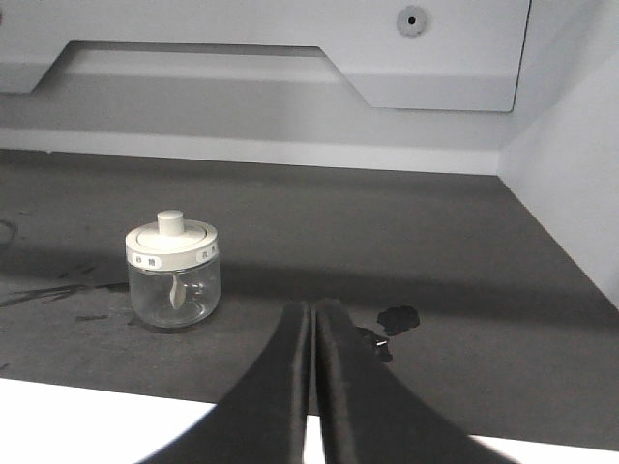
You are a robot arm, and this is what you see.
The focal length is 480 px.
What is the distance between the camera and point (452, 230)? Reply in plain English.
That's 69 cm.
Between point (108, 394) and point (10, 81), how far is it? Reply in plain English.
They're about 96 cm apart.
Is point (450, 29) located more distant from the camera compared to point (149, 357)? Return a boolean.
True
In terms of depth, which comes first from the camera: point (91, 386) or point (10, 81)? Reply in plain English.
Point (91, 386) sits closer.
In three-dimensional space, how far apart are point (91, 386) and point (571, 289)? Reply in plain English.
roughly 49 cm
